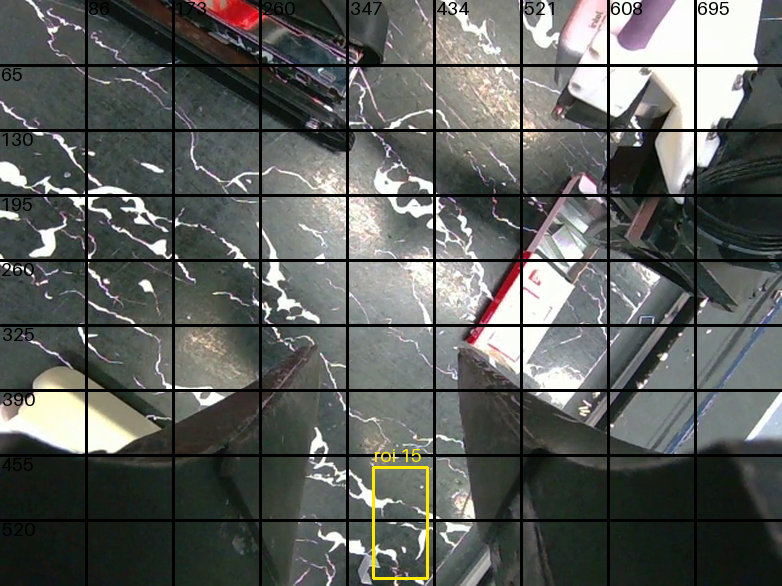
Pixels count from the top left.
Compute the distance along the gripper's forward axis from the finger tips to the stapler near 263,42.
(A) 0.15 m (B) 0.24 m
A
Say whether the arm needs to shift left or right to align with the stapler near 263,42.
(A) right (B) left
B
